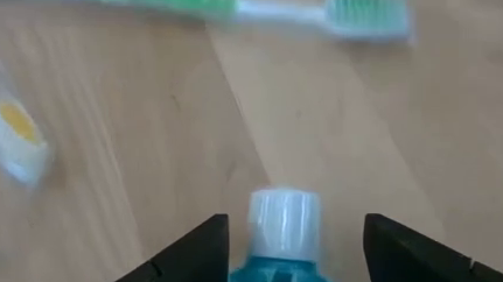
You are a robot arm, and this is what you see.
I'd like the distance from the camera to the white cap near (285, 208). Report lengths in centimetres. 10.8 centimetres
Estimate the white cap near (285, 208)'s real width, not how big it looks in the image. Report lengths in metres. 0.020 metres
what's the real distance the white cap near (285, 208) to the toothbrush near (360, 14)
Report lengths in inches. 3.0 inches
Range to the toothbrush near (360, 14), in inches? 5.3 inches
